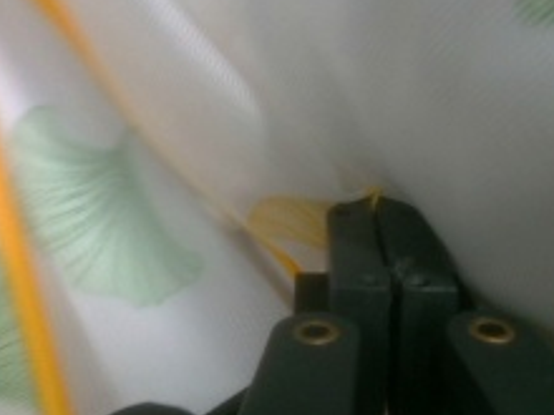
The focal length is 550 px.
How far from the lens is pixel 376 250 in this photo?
87 mm

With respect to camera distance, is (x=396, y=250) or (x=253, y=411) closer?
(x=253, y=411)

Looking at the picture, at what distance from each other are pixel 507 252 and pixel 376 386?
26mm

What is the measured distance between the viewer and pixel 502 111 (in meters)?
0.068

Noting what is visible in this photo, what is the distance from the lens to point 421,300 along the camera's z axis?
0.246 ft

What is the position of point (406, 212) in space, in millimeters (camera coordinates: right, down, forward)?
(23, 1, 94)

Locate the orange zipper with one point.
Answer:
(1, 217)

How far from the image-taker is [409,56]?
0.077 meters

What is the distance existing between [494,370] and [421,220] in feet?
0.115

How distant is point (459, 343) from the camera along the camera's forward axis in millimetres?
65

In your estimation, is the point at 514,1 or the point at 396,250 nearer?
the point at 514,1

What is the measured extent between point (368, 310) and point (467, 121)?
0.097 ft

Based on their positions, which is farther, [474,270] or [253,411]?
[474,270]

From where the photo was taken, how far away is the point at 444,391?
0.072 meters

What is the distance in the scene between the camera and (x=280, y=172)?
116 millimetres

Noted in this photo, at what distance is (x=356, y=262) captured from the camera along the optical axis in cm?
8.3

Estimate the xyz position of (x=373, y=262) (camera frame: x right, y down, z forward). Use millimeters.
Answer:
(15, 8, 83)
